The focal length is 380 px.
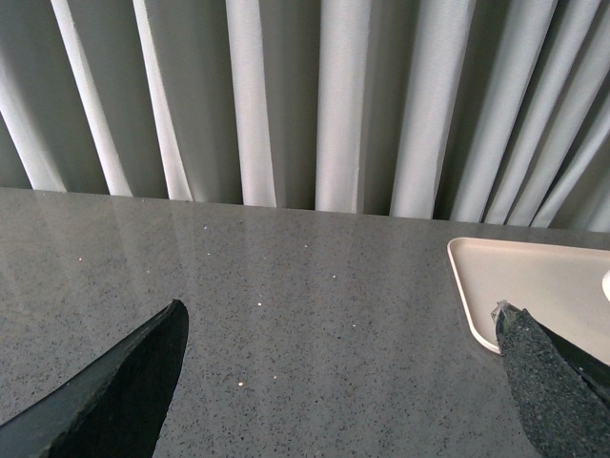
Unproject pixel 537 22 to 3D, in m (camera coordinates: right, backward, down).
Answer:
(0.281, -0.454, -0.256)

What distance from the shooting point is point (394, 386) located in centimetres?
36.2

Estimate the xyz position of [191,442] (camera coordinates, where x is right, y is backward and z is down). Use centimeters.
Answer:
(-9.4, -31.4, 17.3)

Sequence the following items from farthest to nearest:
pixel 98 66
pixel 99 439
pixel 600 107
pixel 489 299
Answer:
pixel 98 66 > pixel 600 107 > pixel 489 299 > pixel 99 439

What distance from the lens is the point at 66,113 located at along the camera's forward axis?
674 millimetres

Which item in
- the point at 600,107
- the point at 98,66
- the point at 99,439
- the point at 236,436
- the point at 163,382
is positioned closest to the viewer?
the point at 99,439

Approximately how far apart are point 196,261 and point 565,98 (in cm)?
55.1

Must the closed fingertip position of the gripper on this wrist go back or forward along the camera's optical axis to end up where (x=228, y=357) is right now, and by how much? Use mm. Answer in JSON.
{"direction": "forward", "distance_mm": 289}

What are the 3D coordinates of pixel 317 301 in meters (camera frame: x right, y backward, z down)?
(0.017, -0.466, 0.082)

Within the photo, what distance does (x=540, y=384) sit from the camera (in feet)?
0.268

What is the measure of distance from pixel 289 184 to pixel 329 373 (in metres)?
0.387

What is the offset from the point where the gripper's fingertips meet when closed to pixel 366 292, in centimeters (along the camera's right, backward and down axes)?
(7.0, -38.0, 5.1)

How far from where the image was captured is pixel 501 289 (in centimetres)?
49.0

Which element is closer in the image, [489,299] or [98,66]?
[489,299]

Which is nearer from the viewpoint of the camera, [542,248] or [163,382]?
[163,382]

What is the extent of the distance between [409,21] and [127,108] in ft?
1.514

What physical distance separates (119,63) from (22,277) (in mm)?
347

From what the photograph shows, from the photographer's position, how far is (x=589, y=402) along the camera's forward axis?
0.070 meters

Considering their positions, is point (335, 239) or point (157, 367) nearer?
point (157, 367)

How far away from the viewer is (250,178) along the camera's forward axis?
66.0cm

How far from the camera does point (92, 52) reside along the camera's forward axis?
0.560 meters

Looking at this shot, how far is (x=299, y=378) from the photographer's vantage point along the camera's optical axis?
370 millimetres

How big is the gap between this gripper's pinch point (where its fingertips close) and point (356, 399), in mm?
284

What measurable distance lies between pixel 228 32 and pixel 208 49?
39 millimetres

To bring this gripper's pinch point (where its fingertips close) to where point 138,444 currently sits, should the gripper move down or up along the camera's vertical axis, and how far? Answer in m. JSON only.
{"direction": "down", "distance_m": 0.022}

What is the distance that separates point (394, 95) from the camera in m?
0.578

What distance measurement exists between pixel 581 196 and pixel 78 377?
73.6 cm
